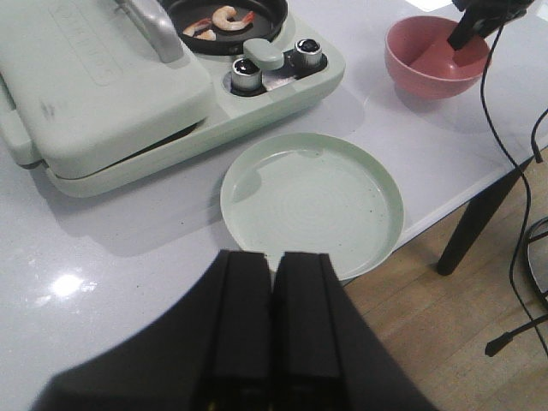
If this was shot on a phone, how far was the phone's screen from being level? 35 deg.
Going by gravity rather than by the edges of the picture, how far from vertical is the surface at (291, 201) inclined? 90 deg.
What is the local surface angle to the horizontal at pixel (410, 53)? 68 deg.
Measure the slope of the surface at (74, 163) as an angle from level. 81 deg.
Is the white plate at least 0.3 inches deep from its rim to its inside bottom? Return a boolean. True
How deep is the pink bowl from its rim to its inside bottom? 2.0 inches.
